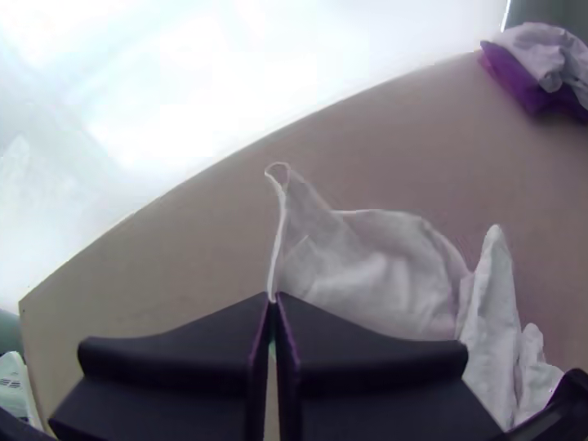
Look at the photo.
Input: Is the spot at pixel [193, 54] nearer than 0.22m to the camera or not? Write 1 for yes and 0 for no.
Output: 0
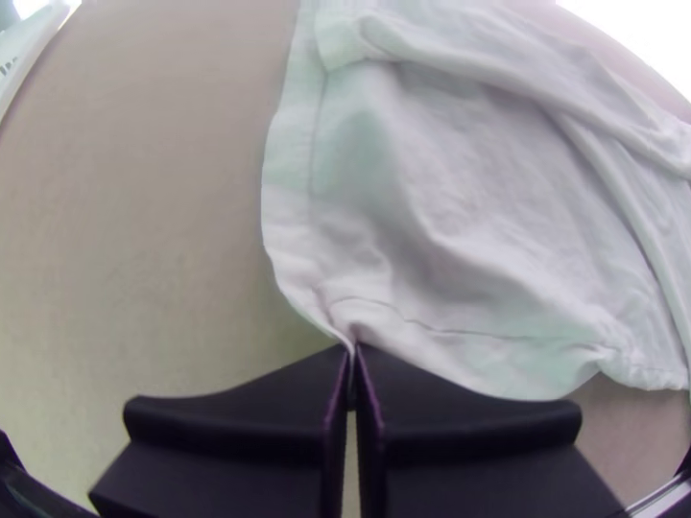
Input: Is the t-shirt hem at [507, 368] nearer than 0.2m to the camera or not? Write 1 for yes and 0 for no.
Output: 1
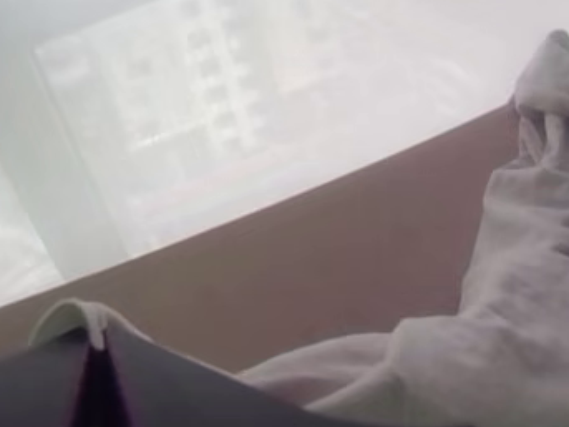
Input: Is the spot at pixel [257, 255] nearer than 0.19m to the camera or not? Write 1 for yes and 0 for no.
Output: 0
